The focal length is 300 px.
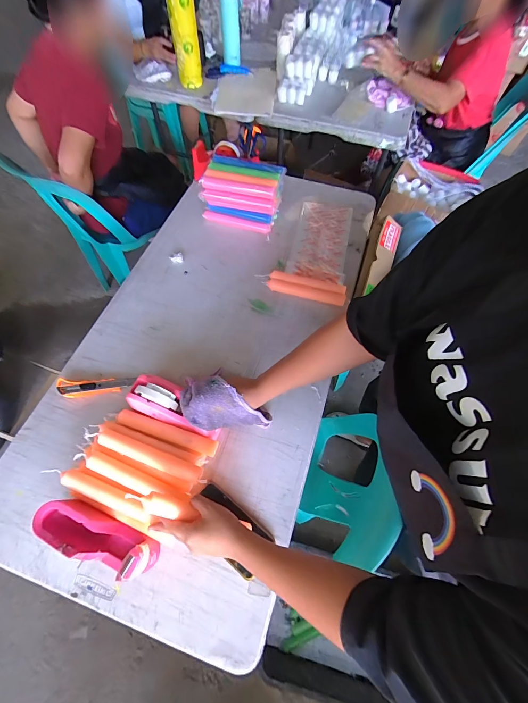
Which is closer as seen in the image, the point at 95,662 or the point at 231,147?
the point at 231,147

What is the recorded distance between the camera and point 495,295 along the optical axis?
21.4 centimetres

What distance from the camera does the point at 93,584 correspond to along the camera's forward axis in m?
0.515

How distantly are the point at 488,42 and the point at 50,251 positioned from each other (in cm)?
214.5

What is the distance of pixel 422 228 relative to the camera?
2.724 ft

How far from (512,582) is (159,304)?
767 millimetres

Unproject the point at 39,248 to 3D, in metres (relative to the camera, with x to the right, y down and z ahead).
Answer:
(-1.244, -0.573, 1.661)

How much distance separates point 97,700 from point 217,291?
53.23 inches

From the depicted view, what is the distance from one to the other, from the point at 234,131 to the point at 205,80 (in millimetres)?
845

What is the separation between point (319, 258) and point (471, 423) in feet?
2.169

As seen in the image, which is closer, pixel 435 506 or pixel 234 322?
pixel 435 506

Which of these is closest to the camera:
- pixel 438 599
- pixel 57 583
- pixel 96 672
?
pixel 438 599

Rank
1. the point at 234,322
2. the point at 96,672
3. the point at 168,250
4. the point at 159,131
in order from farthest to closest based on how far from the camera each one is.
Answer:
the point at 159,131
the point at 96,672
the point at 168,250
the point at 234,322

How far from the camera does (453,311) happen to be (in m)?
0.252

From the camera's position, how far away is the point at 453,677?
212 mm

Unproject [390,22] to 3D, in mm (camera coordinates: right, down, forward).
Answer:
(734, -1903, 1735)

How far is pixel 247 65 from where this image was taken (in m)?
1.319

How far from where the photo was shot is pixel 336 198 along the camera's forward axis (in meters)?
0.933

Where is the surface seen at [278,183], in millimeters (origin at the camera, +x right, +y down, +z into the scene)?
(37, -443, 790)

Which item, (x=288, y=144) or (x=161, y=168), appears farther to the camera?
(x=288, y=144)

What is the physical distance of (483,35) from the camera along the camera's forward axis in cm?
110.4

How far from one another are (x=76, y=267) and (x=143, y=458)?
1.528m

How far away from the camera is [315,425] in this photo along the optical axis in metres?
0.637
